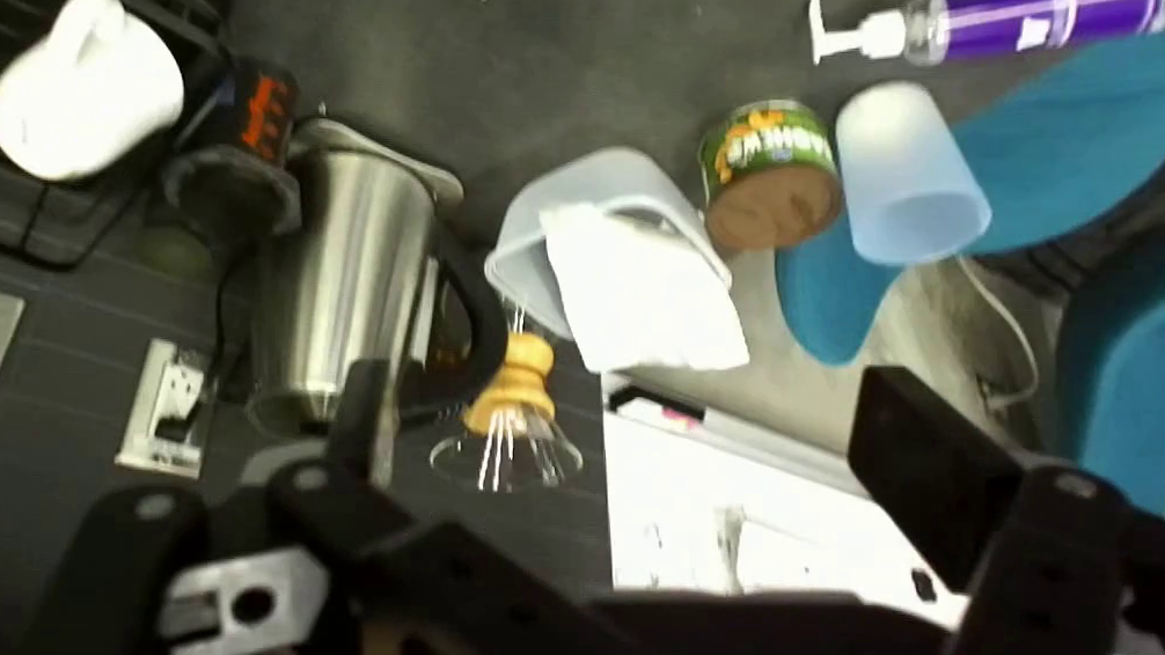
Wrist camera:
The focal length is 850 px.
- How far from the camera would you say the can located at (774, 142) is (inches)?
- Approximately 26.0 in.
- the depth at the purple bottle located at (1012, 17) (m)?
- It's 0.567 m away.
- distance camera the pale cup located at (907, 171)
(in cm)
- Looks like 62.1 cm.
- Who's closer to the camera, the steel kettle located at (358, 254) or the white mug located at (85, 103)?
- It's the white mug.
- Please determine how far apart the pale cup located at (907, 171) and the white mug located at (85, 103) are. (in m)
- Roughly 0.586 m.
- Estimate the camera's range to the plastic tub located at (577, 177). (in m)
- 0.734 m from the camera.
